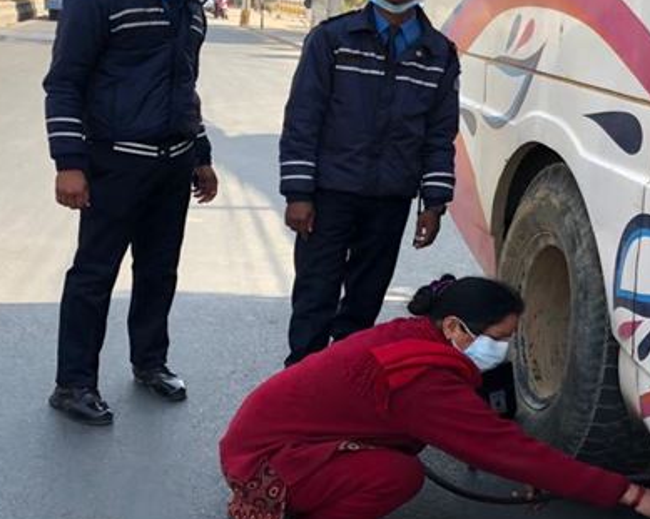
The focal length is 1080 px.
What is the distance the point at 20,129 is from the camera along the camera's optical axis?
11.0 metres

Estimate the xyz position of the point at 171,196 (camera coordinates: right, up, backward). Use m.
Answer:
(-0.57, 0.23, -4.02)

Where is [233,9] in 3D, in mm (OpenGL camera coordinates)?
(-5905, 16129, -69953)

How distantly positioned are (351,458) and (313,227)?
118 cm

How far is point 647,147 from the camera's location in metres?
2.63

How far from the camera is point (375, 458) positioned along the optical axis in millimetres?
2890

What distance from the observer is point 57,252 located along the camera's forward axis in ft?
20.5

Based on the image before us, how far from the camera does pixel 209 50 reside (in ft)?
83.5

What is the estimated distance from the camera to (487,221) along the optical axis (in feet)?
13.3

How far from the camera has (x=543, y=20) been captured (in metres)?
3.47

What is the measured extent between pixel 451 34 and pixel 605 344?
6.95 ft

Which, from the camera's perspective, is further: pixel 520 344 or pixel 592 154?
pixel 520 344

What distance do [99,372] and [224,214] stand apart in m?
3.36

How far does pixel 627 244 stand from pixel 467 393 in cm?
55

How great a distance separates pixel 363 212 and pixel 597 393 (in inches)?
47.0

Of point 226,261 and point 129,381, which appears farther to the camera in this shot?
point 226,261

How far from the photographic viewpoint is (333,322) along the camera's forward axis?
4.10m

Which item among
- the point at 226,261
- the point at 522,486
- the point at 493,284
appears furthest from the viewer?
the point at 226,261

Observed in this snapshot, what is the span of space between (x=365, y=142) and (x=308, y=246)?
17.5 inches

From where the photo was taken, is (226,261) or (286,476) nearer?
(286,476)

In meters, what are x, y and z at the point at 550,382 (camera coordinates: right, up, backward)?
(0.75, -0.41, -3.60)

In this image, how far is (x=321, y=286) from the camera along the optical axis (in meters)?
3.93

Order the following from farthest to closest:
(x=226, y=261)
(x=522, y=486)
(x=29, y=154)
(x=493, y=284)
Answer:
(x=29, y=154) > (x=226, y=261) > (x=522, y=486) > (x=493, y=284)
